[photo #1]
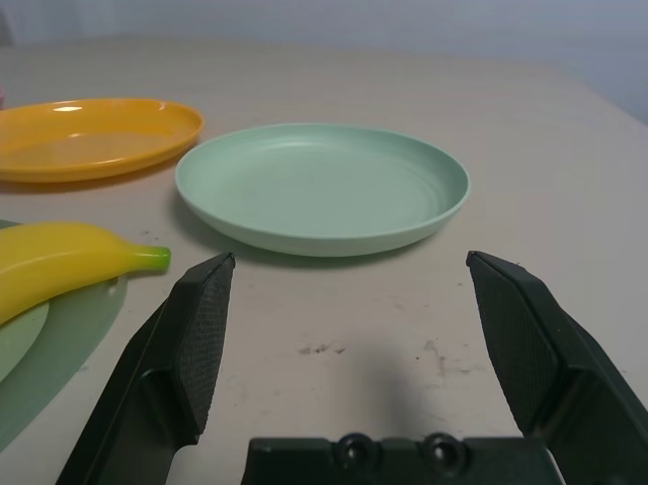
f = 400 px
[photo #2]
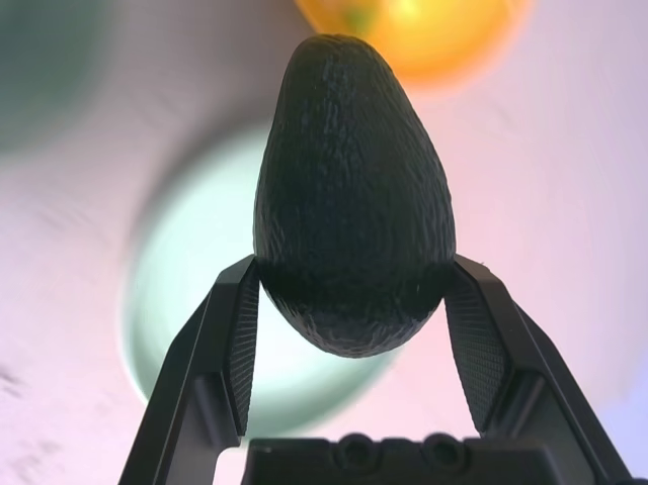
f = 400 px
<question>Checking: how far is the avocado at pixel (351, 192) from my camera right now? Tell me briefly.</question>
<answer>Estimated at 0.093 metres.</answer>
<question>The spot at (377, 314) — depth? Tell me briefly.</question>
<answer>Somewhere near 0.101 metres.</answer>
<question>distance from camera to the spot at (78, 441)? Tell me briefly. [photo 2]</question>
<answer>It's about 0.198 metres away.</answer>
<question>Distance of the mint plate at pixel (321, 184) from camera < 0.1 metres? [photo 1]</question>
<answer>No.</answer>
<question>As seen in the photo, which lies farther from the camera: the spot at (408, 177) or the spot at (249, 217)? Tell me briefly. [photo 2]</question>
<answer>I think the spot at (249, 217).</answer>
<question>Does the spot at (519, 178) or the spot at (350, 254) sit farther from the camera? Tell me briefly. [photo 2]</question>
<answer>The spot at (519, 178), I'd say.</answer>
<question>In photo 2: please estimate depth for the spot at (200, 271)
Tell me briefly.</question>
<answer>0.195 metres from the camera.</answer>
